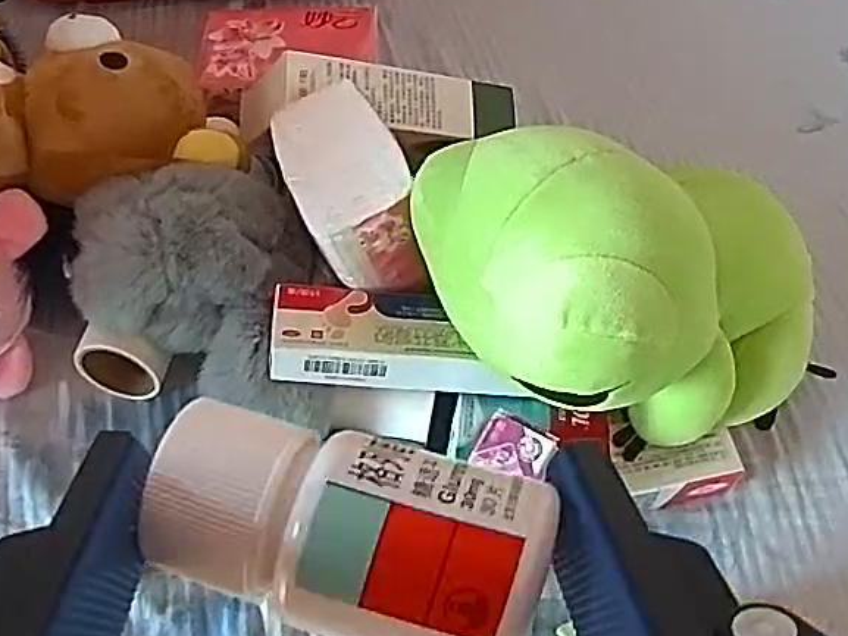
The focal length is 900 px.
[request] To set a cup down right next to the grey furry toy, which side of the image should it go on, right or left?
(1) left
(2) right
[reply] 1
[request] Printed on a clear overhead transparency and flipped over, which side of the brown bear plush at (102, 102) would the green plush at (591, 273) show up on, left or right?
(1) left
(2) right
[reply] 1
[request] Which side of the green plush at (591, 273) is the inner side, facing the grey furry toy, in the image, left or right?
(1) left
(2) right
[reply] 1
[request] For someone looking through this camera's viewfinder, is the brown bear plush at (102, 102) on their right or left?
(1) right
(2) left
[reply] 2
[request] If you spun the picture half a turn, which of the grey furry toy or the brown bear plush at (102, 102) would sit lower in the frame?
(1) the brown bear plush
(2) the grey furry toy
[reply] 1
